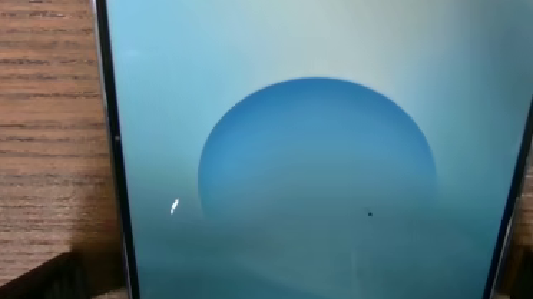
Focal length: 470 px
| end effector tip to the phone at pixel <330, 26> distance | 2.1 inches |
